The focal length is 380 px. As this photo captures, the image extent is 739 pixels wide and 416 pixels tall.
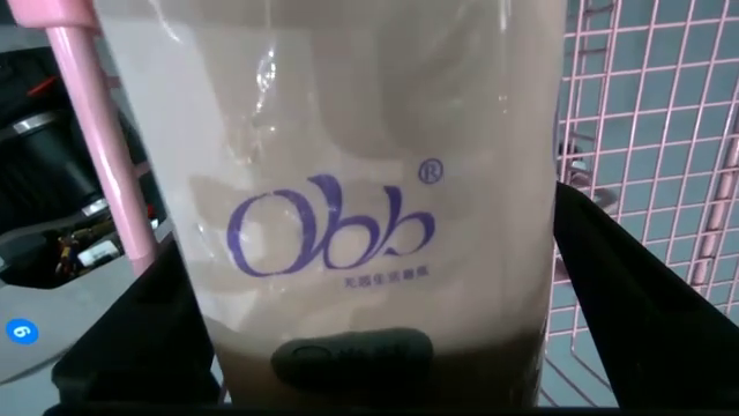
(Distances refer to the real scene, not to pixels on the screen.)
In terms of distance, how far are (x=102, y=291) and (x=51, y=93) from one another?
31.0 cm

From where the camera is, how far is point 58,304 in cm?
61.0

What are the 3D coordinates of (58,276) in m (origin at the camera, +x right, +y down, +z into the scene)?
(-0.516, 0.111, 0.633)

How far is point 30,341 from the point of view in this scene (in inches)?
24.99

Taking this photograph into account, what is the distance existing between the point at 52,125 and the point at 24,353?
39.7 centimetres

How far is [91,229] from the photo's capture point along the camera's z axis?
2.255 ft

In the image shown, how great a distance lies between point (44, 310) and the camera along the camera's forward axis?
0.612m

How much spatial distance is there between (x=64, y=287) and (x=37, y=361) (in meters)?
0.170

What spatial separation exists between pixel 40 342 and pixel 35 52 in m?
0.467

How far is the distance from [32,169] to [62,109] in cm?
10.7

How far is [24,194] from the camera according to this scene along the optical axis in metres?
0.567

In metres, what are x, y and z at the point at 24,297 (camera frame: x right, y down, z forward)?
(-0.544, 0.138, 0.604)

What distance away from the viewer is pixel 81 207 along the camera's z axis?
0.602 meters

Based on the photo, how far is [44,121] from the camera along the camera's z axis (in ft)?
1.810

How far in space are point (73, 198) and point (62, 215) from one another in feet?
0.103

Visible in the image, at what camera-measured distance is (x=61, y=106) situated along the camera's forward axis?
0.545 meters

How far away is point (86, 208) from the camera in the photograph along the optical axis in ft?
1.970

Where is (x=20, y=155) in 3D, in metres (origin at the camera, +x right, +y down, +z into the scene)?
(-0.511, -0.082, 0.558)
